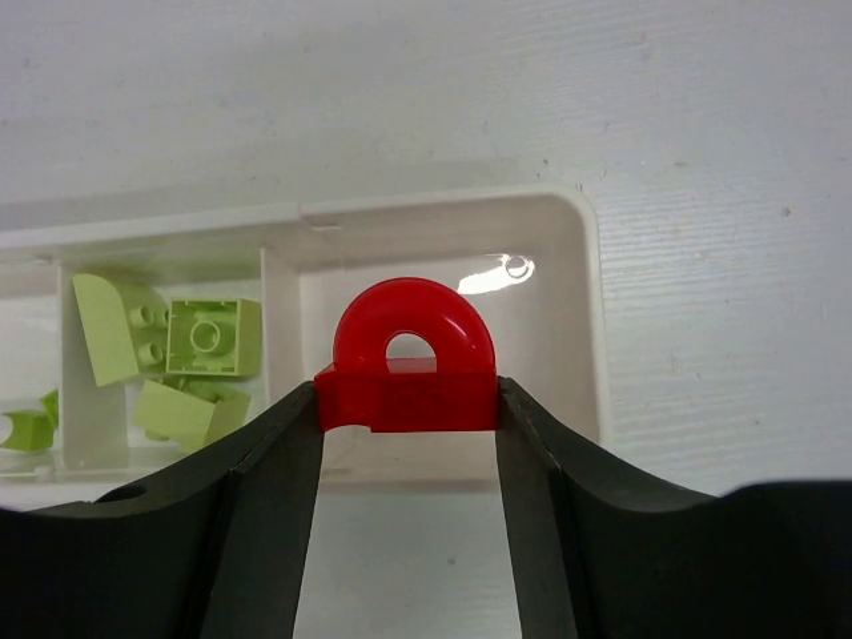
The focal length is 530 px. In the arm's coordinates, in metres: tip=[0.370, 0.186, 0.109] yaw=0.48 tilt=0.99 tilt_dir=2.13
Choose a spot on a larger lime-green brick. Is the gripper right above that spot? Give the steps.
Larger lime-green brick: at (125, 316)
Going straight down, the gripper lands at: (410, 391)
Error right in the image ≈ -0.121 m
Error up in the image ≈ 0.029 m
Image right, in the arm's axes = (cos(yaw), sin(yaw)) = (cos(0.48), sin(0.48)) = (0.887, 0.462)
Image up, in the arm's axes = (-sin(yaw), cos(yaw)) = (-0.462, 0.887)
Move = error right × image right + error up × image up = -0.121 × (0.887, 0.462) + 0.029 × (-0.462, 0.887) = (-0.121, -0.030) m
Goal = tip + move = (0.370, 0.186) + (-0.121, -0.030) = (0.249, 0.156) m
Length of the move = √((-0.121)² + (-0.030)²) = 0.125 m
Lined up (within 0.02 m)? 0.125 ≥ 0.02, so no
